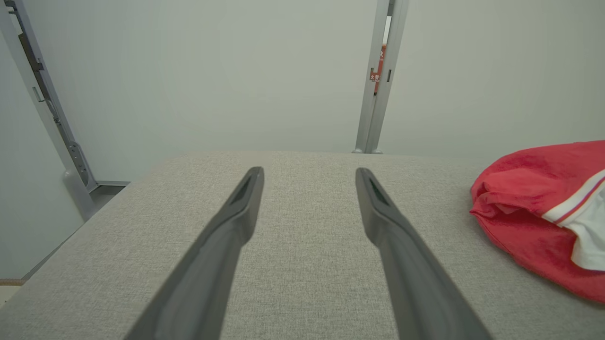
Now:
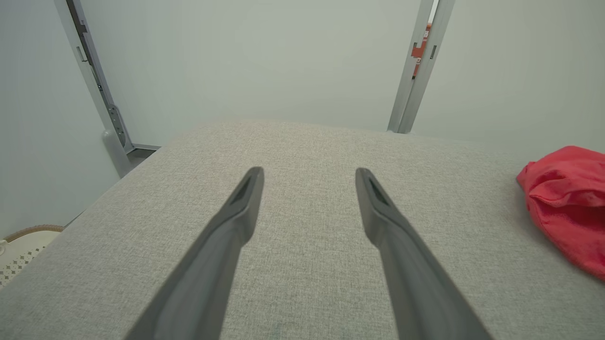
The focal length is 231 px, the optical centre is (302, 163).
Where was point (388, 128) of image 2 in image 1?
[355, 149]
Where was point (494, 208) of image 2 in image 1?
[449, 221]
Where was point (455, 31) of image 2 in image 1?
[405, 56]
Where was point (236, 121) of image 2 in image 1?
[203, 154]
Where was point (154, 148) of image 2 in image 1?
[122, 184]
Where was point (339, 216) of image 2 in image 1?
[306, 246]
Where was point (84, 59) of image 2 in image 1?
[41, 99]
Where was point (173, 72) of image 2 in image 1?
[137, 105]
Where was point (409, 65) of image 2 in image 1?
[368, 89]
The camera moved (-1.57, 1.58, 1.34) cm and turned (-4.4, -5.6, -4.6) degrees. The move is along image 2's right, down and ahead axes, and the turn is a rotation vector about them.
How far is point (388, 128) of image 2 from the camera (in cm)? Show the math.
Same point in image 1: (355, 149)
Lens distortion: small
Without the rotation = (355, 149) rotated by (4.4, 5.6, 4.6) degrees = (382, 136)
Shift in y = 136 − 128 = 8 px, too small to triangulate
Depth by eye ≈ 74.5 cm
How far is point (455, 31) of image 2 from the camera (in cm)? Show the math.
Same point in image 1: (405, 56)
Lens distortion: small
Without the rotation = (405, 56) rotated by (4.4, 5.6, 4.6) degrees = (448, 38)
Shift in x = 448 − 455 = -7 px, too small to triangulate
Depth by eye ≈ 58.1 cm
